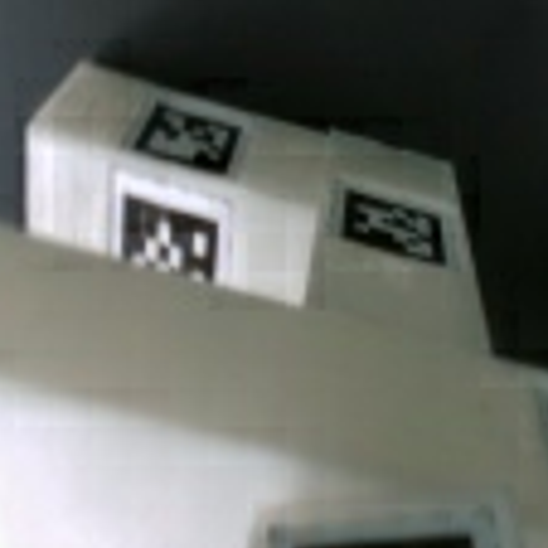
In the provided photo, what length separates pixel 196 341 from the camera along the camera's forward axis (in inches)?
4.04

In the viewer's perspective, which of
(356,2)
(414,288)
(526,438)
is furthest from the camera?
(356,2)

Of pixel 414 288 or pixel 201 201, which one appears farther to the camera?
pixel 201 201

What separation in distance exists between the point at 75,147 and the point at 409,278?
0.069m

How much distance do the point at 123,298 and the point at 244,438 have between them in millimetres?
27

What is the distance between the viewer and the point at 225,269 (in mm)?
157

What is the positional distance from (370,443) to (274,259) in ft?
0.214

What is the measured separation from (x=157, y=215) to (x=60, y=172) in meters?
0.020

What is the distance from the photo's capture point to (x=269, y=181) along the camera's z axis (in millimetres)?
159

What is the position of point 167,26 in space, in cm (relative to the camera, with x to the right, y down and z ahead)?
(-2.5, -3.3, 18.2)

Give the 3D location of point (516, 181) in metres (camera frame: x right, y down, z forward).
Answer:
(0.058, -0.012, 0.178)

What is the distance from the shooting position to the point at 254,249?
0.156 meters

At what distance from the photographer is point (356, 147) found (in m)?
0.175

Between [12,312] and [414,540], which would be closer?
[414,540]

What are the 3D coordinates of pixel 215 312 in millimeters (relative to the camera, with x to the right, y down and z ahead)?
(-8, 3, 108)

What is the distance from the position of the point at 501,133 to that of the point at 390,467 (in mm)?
100

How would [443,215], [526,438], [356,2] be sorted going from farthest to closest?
[356,2], [443,215], [526,438]

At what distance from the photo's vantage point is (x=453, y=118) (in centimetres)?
17.7

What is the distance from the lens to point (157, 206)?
0.513 feet

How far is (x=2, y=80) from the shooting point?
0.623 feet

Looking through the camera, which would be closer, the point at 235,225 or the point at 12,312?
the point at 12,312

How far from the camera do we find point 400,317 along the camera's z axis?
0.396 feet

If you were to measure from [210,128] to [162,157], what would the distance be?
0.64 inches
